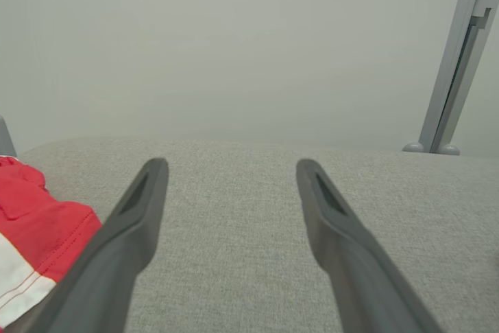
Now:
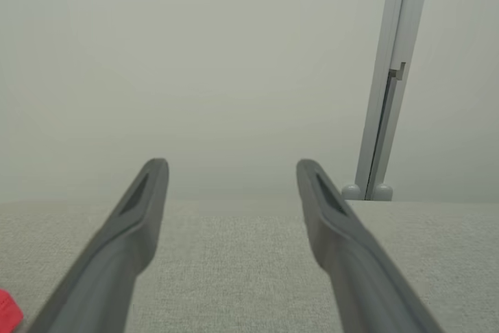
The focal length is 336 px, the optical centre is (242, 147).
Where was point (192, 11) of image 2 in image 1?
out of view
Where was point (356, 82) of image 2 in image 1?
[431, 28]
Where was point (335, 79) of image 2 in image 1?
[408, 25]
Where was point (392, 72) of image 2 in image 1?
[474, 19]
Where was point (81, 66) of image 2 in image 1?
[141, 9]
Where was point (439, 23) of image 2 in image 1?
out of view
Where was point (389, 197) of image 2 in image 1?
[455, 158]
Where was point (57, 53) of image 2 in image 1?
out of view
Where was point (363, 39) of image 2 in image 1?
out of view
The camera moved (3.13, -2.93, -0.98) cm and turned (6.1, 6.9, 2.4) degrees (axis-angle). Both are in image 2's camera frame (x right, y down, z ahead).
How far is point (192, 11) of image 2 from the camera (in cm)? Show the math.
In image 1: out of view, so can't triangulate
Depth ≈ 60.1 cm
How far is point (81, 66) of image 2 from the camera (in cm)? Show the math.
In image 1: (141, 9)
Lens distortion: small
With the camera's turn undone = (141, 9) rotated by (-6.1, -6.9, -2.4) degrees = (95, 49)
Disparity in y = 49 - 66 = -17 px
Pixels from centre = 49 - 147 = -98 px
Depth = (focal length * move down - pixels from centre * move ahead) / disparity = (336 * (-2.93) - (-98) * (-0.98)) / (-17) = (-984.48 - 96.04) / (-17) = -1080.52 / (-17) = 63.6 cm
